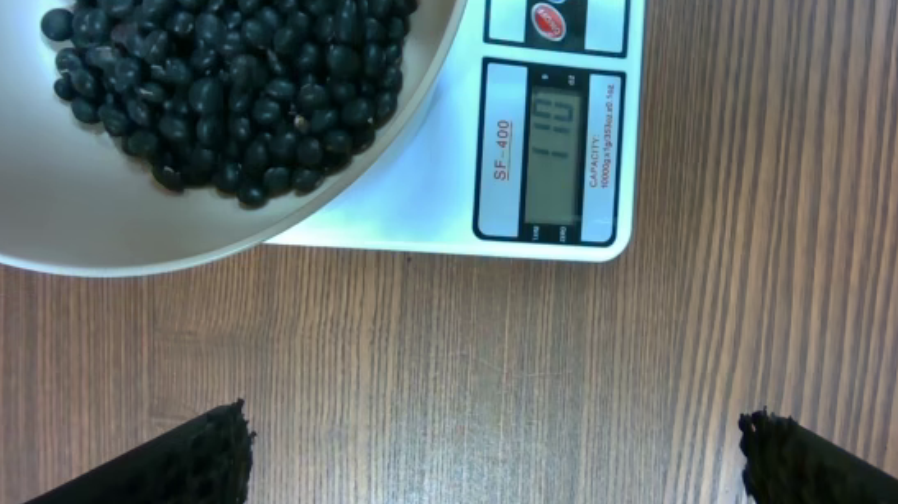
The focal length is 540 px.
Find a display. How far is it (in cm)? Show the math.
Location: (550, 207)
Opposite edges: (550, 223), (556, 88)
Size in pixels = √((556 - 550)² + (223 - 88)²) = 135 px
Real size ≈ 5.1 cm
Depth = focal length × real size / size in pixels = 540 × 5.1 / 135 = 20.4 cm
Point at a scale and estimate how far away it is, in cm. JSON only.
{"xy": [506, 179], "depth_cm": 20.0}
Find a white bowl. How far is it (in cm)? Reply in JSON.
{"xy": [84, 220], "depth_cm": 14.5}
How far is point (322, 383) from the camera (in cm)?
22.0
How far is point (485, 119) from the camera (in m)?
0.198
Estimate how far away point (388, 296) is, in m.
0.220
